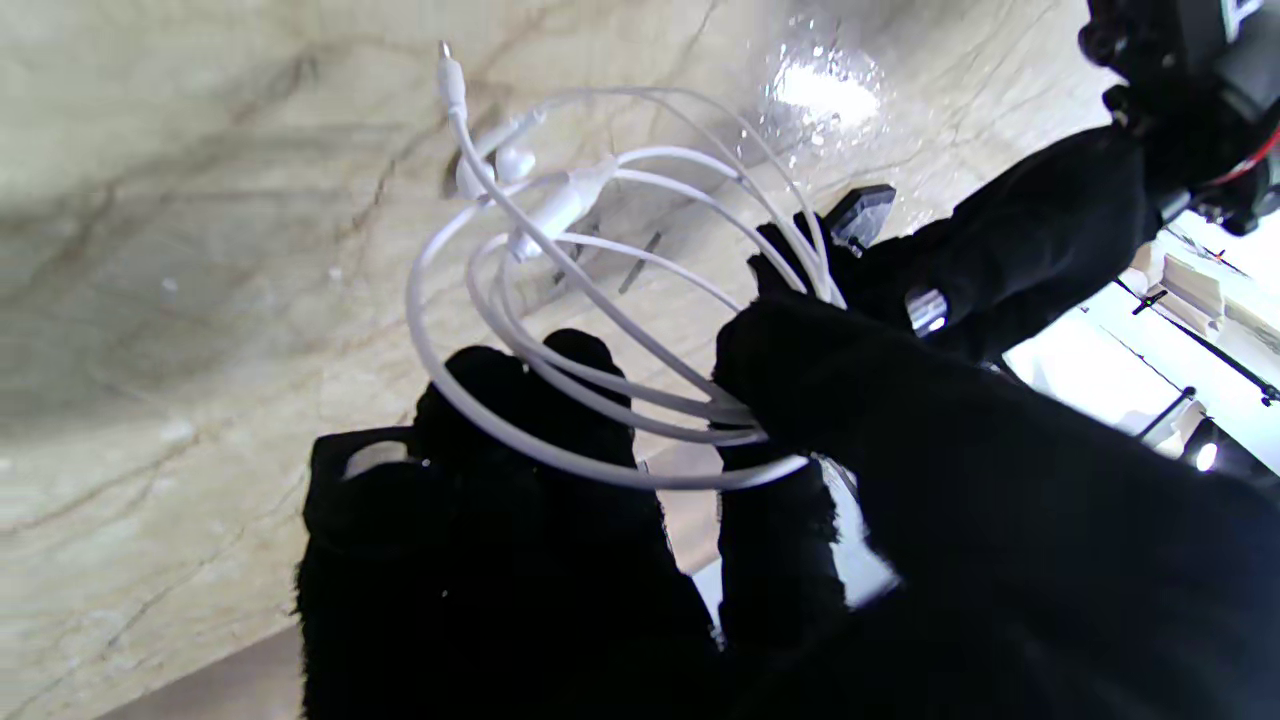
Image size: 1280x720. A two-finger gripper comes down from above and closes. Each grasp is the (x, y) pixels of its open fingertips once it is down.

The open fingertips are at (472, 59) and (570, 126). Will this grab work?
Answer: No

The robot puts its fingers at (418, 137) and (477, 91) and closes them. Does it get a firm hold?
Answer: Yes

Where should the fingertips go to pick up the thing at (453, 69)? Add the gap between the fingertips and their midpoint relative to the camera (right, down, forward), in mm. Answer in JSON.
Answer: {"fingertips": [[411, 140], [480, 82]], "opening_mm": 29, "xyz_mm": [-62, -80, 174]}

